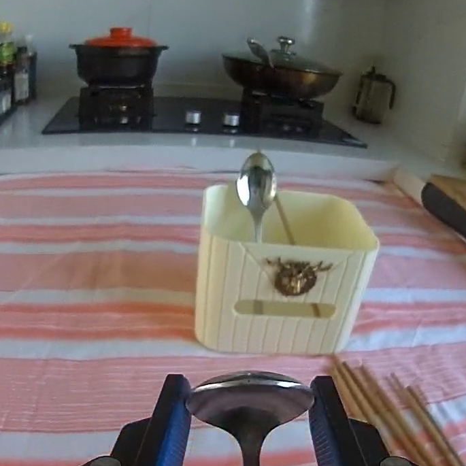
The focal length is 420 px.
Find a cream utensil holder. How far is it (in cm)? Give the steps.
Pixel: (275, 295)
Edges: (198, 265), (367, 281)
Apparent size = √((367 − 198)² + (281 − 265)²) = 170 px
Real size ≈ 15.5 cm
Distance from the camera = focal length × real size / apparent size = 420 × 15.5 / 170 = 38.3 cm
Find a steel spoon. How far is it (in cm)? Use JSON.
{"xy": [248, 406], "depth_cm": 12.0}
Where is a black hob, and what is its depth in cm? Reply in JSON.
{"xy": [263, 118], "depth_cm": 100.2}
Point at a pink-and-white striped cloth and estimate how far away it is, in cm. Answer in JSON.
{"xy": [40, 333], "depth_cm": 38.9}
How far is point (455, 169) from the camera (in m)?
0.96
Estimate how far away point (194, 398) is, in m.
0.12
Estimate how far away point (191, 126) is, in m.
0.89
